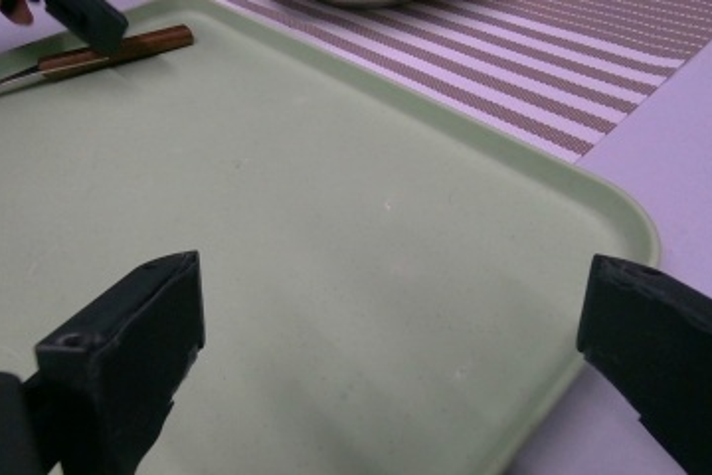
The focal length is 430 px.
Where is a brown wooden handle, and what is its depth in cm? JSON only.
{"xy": [72, 64], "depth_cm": 28.3}
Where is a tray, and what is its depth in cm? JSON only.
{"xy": [396, 236], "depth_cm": 17.5}
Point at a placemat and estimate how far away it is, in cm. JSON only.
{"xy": [546, 66], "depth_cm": 25.6}
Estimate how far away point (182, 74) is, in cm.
27.9
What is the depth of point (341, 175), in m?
0.202
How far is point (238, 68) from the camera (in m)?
0.277
